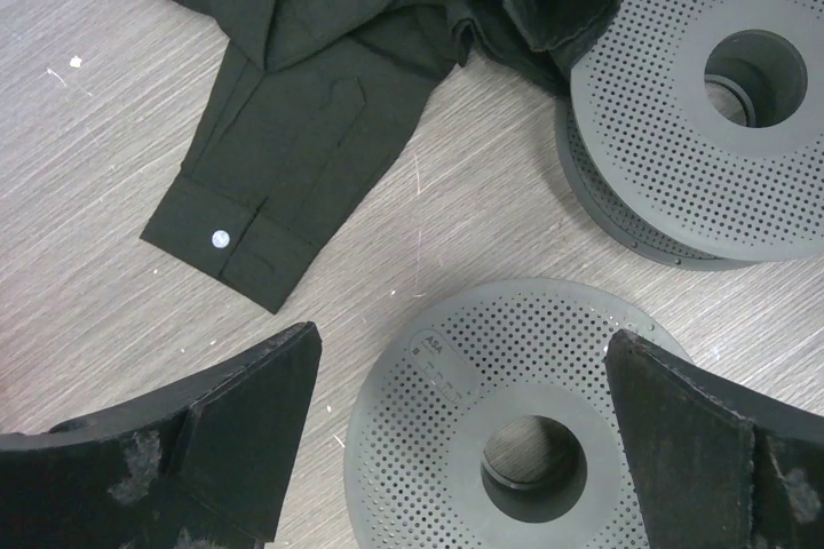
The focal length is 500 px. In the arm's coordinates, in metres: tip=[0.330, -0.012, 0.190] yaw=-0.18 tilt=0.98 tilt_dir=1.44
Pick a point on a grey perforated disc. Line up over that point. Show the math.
Grey perforated disc: pixel (494, 360)
Where the gripper would land: (476, 338)
Offset right in the picture ≈ 0.009 m
Offset up in the picture ≈ -0.012 m
Picture right, in the arm's axes = (cos(yaw), sin(yaw)) = (cos(-0.18), sin(-0.18)) = (0.984, -0.179)
Picture up, in the arm's axes = (-sin(yaw), cos(yaw)) = (0.179, 0.984)
Move = offset right × picture right + offset up × picture up = 0.009 × (0.984, -0.179) + (-0.012) × (0.179, 0.984) = (0.007, -0.013) m
Goal = tip + move = (0.330, -0.012) + (0.007, -0.013) = (0.337, -0.025) m
Length of the move = √(0.007² + (-0.013)²) = 0.015 m
Lined up already (within 0.02 m)? 0.015 < 0.02, so yes
